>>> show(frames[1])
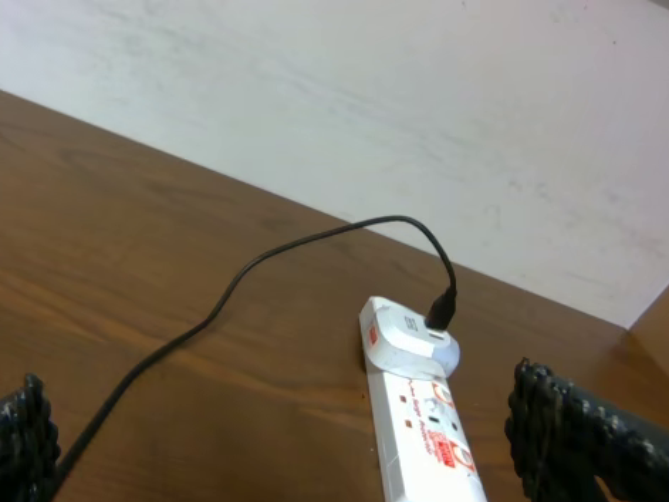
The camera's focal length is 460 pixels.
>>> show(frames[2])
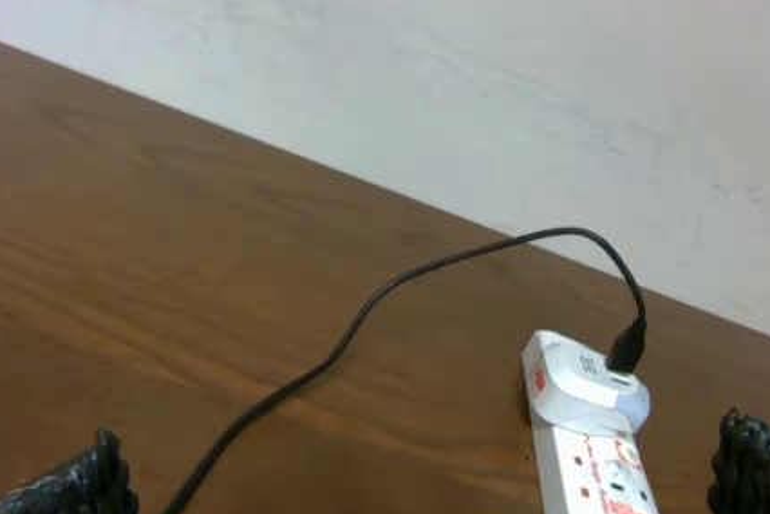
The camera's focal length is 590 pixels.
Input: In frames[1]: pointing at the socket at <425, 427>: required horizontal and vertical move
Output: 10.4cm to the right, then 16.7cm down
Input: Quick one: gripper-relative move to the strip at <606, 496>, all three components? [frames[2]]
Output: 10.4cm to the right, then 16.7cm down, then 16.5cm forward
